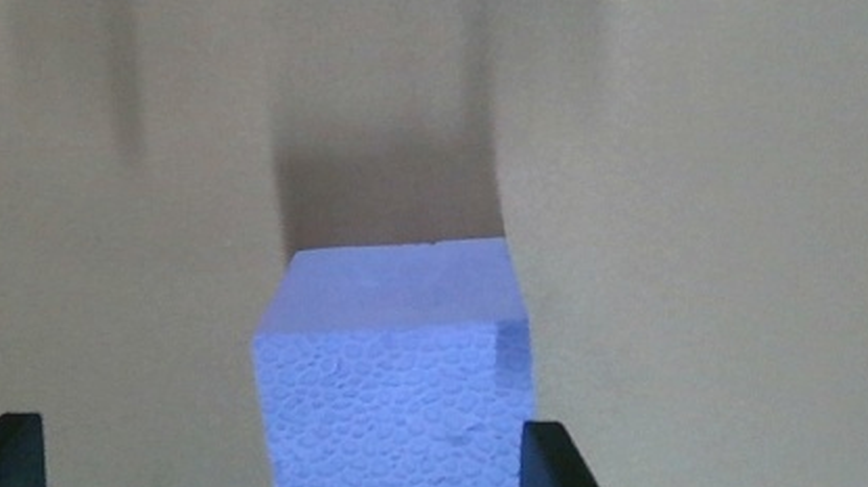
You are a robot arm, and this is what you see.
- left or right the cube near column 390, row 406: right
